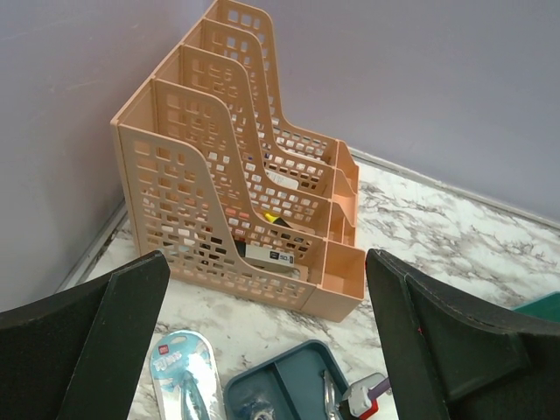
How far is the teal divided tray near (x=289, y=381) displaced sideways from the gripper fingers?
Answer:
16 millimeters right.
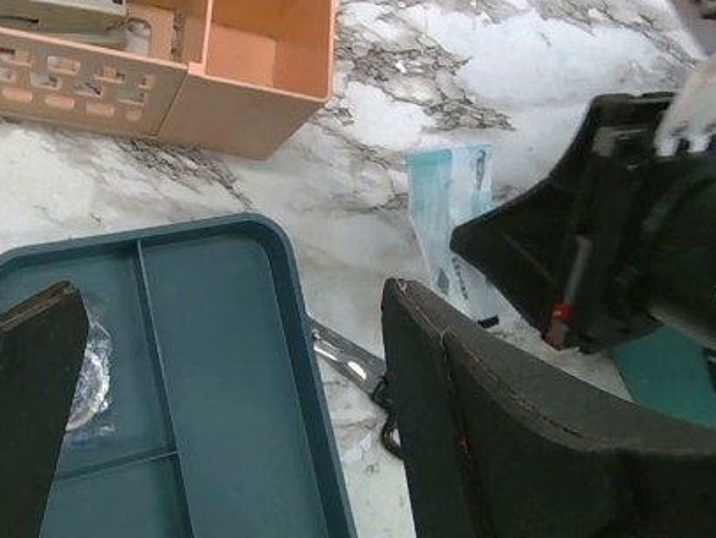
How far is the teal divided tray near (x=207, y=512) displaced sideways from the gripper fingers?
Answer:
22 millimeters left.
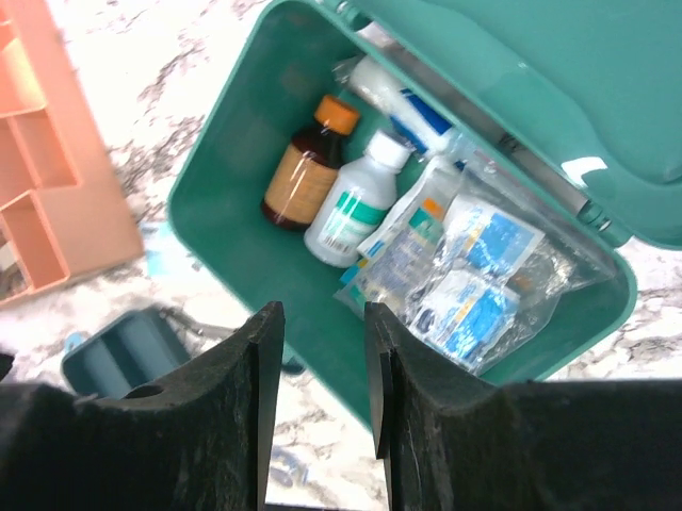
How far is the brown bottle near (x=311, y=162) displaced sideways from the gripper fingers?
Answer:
13 millimeters left.
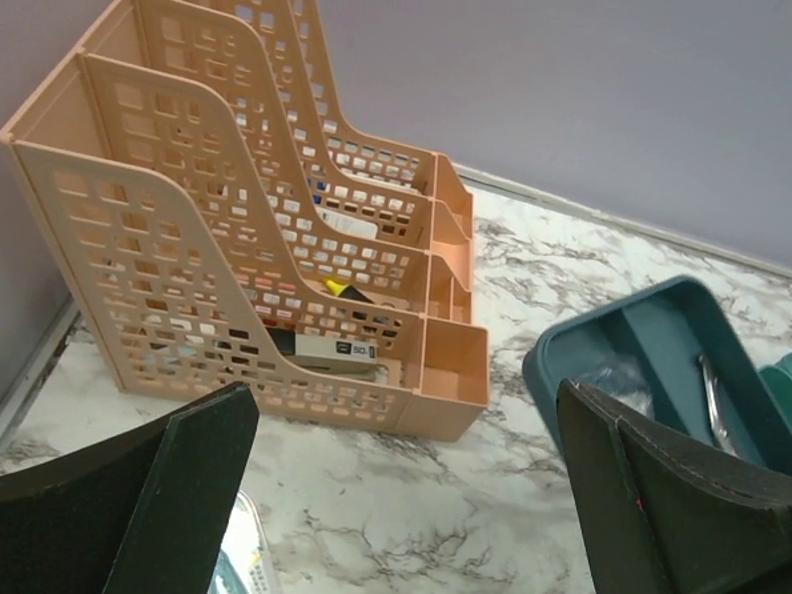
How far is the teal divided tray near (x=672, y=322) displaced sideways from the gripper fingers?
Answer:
174 millimeters right.
